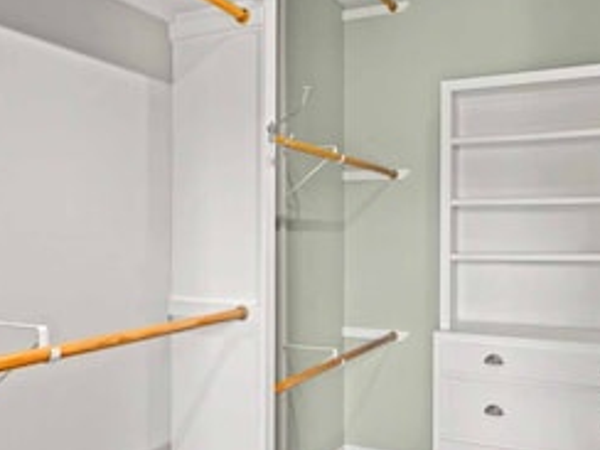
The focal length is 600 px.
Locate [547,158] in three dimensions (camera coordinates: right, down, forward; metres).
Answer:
(1.17, -0.31, 2.68)

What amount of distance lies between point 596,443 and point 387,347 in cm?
111

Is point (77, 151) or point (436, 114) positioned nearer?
point (77, 151)

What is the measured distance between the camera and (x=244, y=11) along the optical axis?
5.60ft

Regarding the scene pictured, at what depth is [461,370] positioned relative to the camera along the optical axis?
2542 millimetres

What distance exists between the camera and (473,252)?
283 centimetres

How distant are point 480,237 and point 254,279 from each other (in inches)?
56.2

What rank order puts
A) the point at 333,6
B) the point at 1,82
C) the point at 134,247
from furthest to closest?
the point at 333,6
the point at 134,247
the point at 1,82

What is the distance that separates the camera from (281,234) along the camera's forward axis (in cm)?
257

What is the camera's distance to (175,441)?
6.50 feet

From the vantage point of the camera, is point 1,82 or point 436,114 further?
point 436,114

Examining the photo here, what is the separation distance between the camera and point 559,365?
2.32 meters

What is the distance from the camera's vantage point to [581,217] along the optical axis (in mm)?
2611

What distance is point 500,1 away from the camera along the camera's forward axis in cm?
281

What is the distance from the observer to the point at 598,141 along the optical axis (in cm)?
257

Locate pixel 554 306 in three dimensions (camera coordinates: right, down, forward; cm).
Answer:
(120, 38, 266)

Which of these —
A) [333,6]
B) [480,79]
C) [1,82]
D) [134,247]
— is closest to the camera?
[1,82]

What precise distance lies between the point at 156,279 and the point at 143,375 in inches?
11.5

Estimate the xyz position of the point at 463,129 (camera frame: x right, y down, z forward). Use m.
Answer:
(0.82, -0.47, 2.86)

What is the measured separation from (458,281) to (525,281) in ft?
1.06

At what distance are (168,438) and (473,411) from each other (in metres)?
1.29

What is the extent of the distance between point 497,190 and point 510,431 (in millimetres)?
1098

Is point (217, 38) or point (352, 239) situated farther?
point (352, 239)
